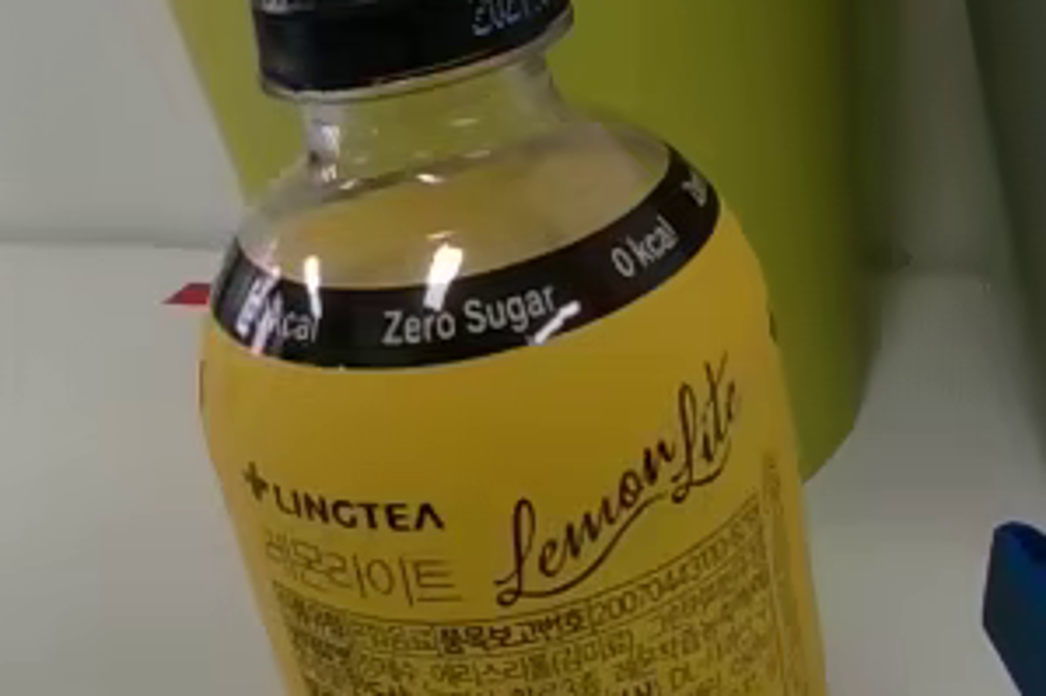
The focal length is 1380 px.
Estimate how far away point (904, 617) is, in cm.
31.2
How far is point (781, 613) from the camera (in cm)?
14.4
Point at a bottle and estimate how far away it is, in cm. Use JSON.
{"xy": [505, 463], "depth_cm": 12.2}
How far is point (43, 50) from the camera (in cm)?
60.8
